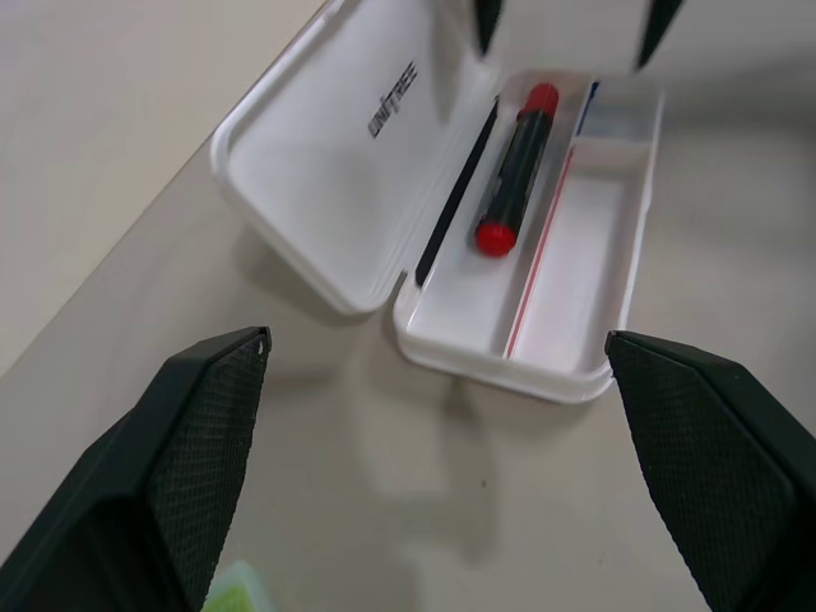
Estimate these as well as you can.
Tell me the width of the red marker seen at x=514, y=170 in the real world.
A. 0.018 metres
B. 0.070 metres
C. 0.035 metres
A
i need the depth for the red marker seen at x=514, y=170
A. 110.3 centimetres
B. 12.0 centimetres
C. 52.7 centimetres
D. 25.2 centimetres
D
